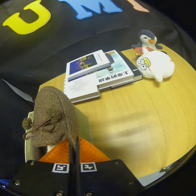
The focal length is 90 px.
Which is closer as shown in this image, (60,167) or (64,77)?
(60,167)

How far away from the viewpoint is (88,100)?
45.2 cm

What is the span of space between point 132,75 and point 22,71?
845 mm

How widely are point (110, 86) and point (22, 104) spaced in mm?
879

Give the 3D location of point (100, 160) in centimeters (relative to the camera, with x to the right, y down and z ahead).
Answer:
(0.8, 7.2, 7.7)

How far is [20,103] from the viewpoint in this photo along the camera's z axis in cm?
72.2

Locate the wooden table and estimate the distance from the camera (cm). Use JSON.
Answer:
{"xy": [146, 123], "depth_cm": 31.7}

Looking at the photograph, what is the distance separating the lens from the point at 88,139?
316mm

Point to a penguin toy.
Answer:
(146, 41)

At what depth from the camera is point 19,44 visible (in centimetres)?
41.2

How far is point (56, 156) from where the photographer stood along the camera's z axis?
0.252 feet

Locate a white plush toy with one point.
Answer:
[155, 66]

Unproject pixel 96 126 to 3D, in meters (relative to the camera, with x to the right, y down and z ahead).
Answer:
(-0.004, 0.132, 0.373)

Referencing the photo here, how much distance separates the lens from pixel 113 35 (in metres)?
0.542

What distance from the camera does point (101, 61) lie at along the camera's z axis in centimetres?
43.3

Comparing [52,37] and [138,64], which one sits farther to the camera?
[52,37]

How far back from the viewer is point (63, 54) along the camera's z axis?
0.610 m

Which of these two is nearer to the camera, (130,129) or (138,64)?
(130,129)

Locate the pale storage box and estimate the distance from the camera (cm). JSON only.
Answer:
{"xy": [27, 143], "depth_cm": 21.3}

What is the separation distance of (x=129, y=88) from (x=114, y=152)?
314 millimetres

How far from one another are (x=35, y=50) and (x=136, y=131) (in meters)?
0.828

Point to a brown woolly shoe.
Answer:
(53, 118)
